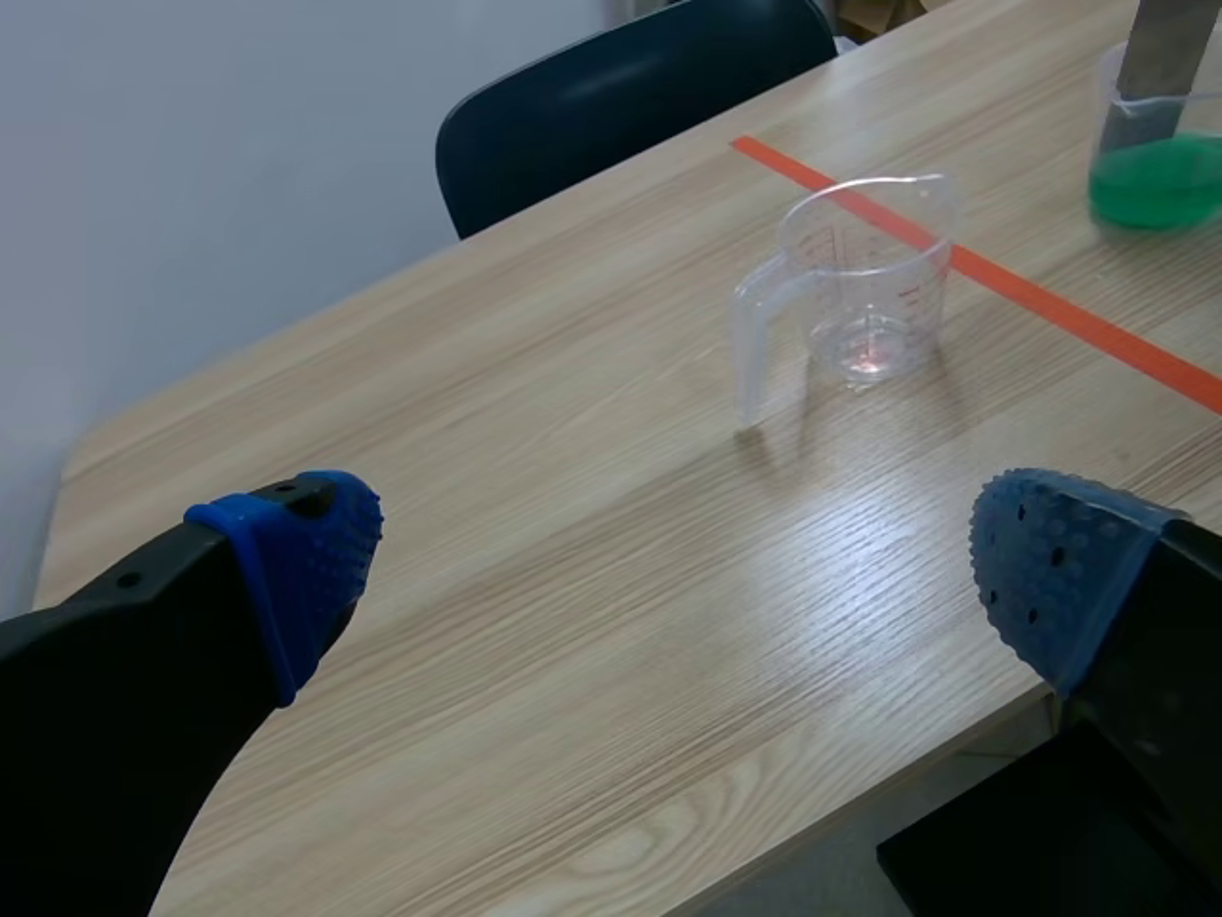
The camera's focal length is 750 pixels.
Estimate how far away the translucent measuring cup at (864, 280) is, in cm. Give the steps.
True size ≈ 11.1 cm
Edges: (734, 325), (949, 252)
Size in the image = sqrt((949 - 734)^2 + (325 - 252)^2) = 227 px
Depth = focal length * true size / size in the image = 750 * 11.1 / 227 = 36.7 cm
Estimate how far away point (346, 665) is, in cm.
39.8
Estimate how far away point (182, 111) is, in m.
0.763
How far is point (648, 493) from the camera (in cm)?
42.0
